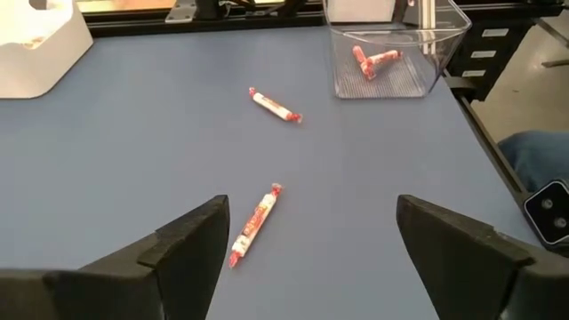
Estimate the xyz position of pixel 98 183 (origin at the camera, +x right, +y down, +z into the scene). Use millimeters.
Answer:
(-207, 23, 314)

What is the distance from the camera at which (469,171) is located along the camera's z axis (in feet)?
1.002

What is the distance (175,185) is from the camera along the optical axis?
1.013 feet

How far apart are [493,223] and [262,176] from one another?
0.227 m

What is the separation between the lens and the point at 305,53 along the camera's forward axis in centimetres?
46.7

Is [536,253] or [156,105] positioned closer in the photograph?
[536,253]

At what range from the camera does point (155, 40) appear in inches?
20.49

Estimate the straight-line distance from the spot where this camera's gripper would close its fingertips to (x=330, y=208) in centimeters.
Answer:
17.9

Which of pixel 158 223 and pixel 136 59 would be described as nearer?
pixel 158 223

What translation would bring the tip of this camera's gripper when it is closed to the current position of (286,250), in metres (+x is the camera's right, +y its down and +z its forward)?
(-0.010, 0.059, 0.148)

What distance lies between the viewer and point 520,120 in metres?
1.497

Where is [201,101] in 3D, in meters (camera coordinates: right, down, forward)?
(-0.119, -0.085, 0.400)

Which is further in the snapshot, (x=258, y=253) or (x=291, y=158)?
(x=291, y=158)

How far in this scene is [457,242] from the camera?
73 mm

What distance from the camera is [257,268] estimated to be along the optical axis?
0.248 metres

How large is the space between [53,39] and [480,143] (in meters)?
0.607

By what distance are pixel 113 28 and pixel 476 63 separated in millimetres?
709

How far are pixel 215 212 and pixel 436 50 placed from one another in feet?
1.078

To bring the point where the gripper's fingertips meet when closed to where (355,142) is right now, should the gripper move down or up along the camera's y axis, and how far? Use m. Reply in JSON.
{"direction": "up", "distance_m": 0.043}

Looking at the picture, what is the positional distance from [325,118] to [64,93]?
1.279ft

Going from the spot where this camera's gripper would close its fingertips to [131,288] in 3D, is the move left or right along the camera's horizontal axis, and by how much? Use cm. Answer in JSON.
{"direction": "left", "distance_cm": 3.8}

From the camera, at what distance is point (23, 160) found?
342 mm

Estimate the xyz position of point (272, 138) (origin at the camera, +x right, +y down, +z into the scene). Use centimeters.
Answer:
(-1.7, -3.0, 34.8)

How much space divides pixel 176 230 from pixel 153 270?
0.71 inches

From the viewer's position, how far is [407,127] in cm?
35.0

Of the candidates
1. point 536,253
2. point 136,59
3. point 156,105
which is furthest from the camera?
point 136,59

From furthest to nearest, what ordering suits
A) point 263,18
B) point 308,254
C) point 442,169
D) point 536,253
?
point 263,18 > point 442,169 > point 308,254 > point 536,253
